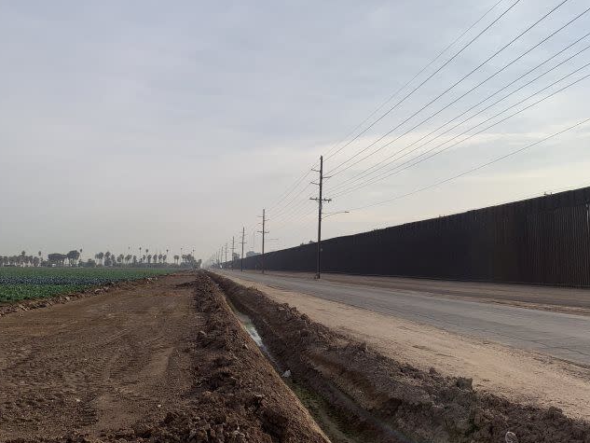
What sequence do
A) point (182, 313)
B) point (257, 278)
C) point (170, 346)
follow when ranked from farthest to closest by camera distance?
point (257, 278)
point (182, 313)
point (170, 346)

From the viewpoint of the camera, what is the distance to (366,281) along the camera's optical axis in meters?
48.6

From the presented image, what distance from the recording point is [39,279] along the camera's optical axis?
62706mm

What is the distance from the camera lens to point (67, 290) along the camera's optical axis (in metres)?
38.7

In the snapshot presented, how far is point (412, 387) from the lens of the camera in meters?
7.19

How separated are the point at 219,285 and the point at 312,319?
32.5 metres

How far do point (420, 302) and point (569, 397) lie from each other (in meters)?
15.9

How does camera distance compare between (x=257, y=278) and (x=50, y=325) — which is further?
(x=257, y=278)

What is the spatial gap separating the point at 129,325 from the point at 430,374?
1064 centimetres

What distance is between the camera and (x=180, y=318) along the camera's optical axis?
17710mm

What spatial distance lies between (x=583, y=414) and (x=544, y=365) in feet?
10.6

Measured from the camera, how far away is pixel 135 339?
1273 cm

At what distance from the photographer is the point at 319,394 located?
29.8ft

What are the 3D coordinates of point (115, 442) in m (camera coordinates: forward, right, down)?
(4.88, -1.67, 2.05)

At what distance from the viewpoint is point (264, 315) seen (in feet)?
66.8

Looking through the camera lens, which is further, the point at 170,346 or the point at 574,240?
the point at 574,240

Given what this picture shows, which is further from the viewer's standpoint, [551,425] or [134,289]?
[134,289]

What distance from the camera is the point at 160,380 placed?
8123mm

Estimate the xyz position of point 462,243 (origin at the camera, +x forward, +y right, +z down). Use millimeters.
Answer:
(39639, 12472, 1672)

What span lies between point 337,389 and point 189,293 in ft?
80.5

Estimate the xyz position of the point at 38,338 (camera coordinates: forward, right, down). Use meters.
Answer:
(12.83, -6.30, 2.87)

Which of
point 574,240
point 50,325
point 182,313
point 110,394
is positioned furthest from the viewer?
point 574,240

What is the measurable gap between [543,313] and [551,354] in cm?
790
